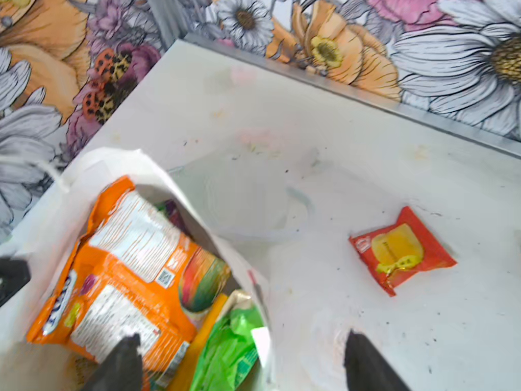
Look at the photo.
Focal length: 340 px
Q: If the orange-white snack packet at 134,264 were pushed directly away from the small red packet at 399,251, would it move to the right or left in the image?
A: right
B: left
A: B: left
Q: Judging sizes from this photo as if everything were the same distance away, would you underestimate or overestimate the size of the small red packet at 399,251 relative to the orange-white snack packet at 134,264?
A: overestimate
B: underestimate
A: B: underestimate
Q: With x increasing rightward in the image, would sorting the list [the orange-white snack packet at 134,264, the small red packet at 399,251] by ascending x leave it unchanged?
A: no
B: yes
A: B: yes
